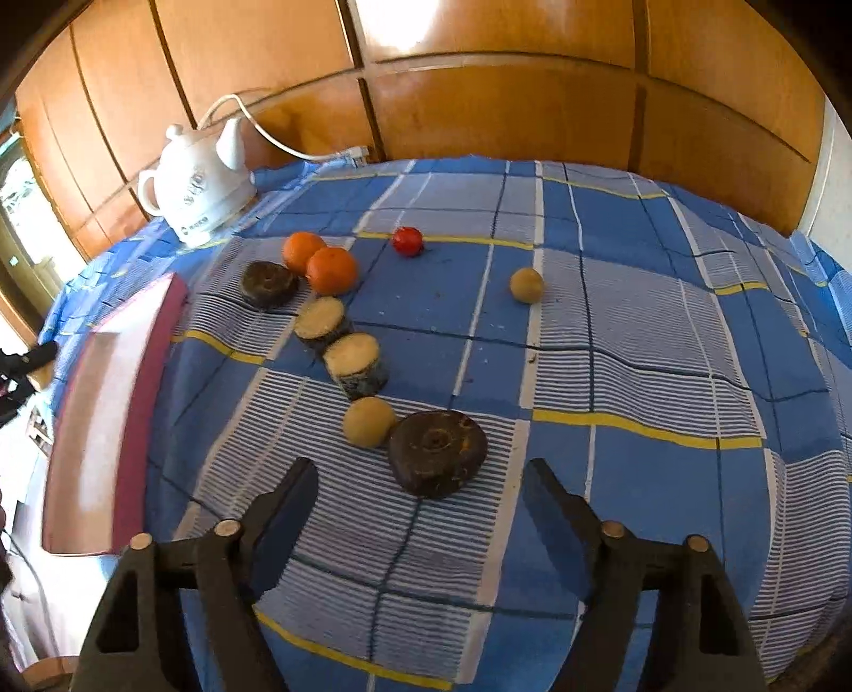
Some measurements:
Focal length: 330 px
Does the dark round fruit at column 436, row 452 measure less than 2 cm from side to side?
nope

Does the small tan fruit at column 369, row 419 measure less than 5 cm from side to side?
yep

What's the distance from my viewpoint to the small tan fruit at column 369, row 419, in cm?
15.7

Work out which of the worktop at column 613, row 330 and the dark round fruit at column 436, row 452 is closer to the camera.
dark round fruit

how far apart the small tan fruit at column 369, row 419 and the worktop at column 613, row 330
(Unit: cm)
16.4

